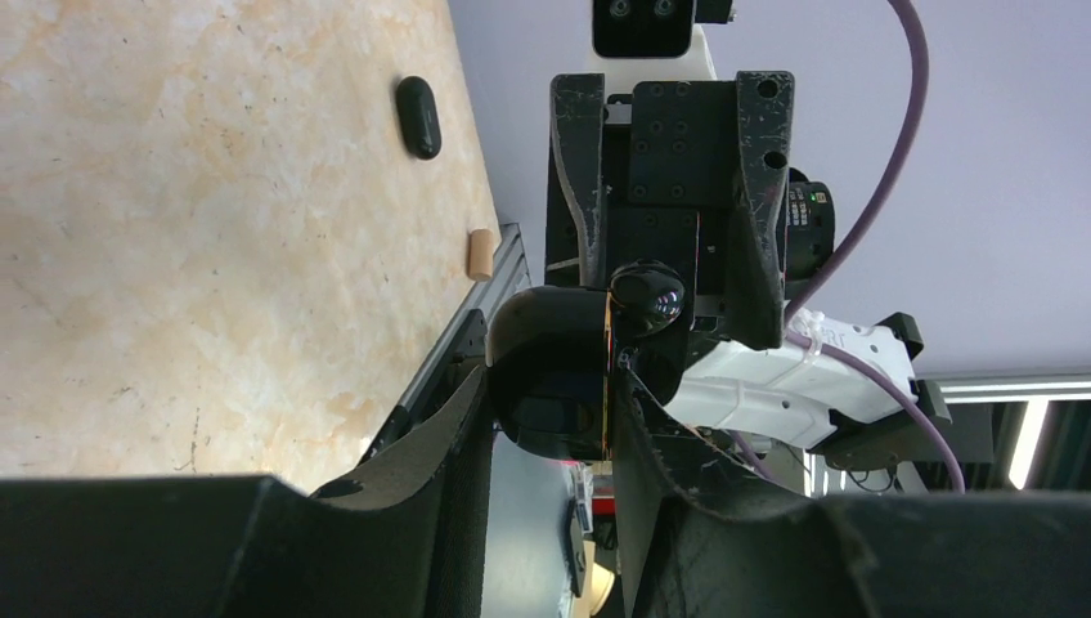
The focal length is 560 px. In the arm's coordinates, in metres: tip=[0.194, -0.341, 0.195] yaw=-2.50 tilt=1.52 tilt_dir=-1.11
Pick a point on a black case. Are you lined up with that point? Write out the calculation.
Black case: pixel (553, 374)
Where the gripper would land if it went straight down: (48, 431)
Gap right in the image ≈ -0.022 m (measured in the arm's xy plane; from this camera angle, the point appears right of the landing spot)
Gap up in the image ≈ -0.007 m (measured in the arm's xy plane; from this camera angle, the point appears above the landing spot)
Image right, in the arm's axes = (cos(yaw), sin(yaw)) = (cos(-2.50), sin(-2.50)) = (-0.801, -0.598)
Image up, in the arm's axes = (-sin(yaw), cos(yaw)) = (0.598, -0.801)
Move = gap right × image right + gap up × image up = -0.022 × (-0.801, -0.598) + (-0.007) × (0.598, -0.801) = (0.013, 0.019) m
Target = tip + move = (0.194, -0.341) + (0.013, 0.019) = (0.207, -0.322) m
Distance to move = √(0.013² + 0.019²) = 0.023 m
Lined up (within 0.02 m)? 0.023 ≥ 0.02, so no
